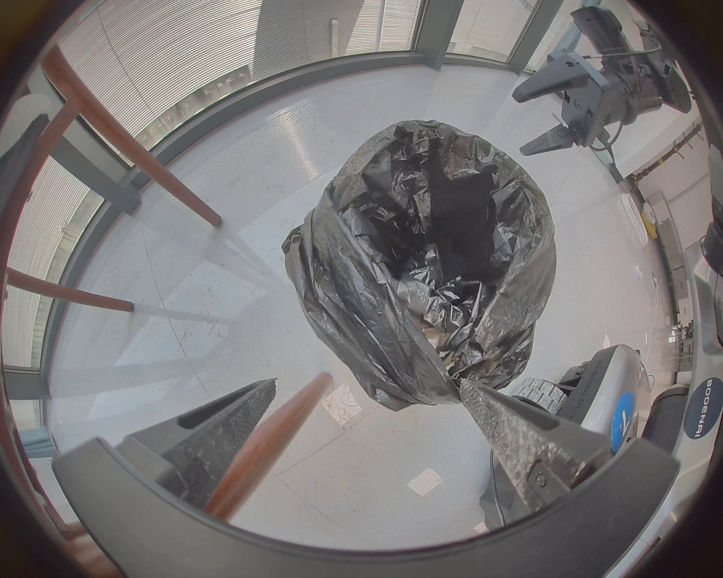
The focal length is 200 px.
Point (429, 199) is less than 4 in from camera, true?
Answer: no
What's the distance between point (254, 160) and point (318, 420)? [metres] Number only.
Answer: 0.617
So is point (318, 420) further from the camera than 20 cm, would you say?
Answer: yes
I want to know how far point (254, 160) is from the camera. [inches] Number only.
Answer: 16.2
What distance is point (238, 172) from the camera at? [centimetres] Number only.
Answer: 40.2
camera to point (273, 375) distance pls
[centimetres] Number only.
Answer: 33.4
